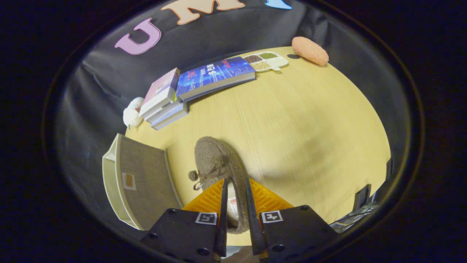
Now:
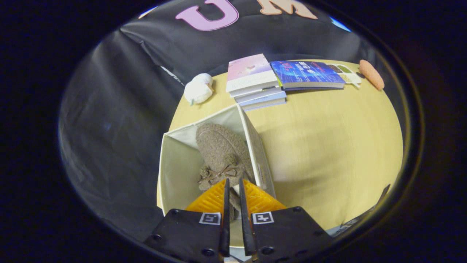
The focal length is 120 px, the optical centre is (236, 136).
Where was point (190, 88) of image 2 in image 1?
[126, 114]
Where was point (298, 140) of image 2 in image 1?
[192, 150]
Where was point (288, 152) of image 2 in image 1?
[185, 162]
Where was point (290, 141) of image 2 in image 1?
[186, 151]
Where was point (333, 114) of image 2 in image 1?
[231, 114]
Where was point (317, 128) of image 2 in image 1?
[211, 133]
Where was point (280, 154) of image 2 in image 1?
[179, 165]
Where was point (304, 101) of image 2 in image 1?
[203, 108]
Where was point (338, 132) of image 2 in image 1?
[235, 134]
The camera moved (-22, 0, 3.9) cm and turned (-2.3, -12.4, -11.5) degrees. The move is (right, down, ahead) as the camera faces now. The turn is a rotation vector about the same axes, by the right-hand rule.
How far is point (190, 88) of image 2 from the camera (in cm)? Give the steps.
Match in image 1: (126, 114)
Lens distortion: too large to triangulate
Estimated depth ~ 45.4 cm
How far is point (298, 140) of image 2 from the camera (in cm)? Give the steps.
Match in image 1: (192, 150)
Lens distortion: too large to triangulate
Estimated depth ~ 29.0 cm
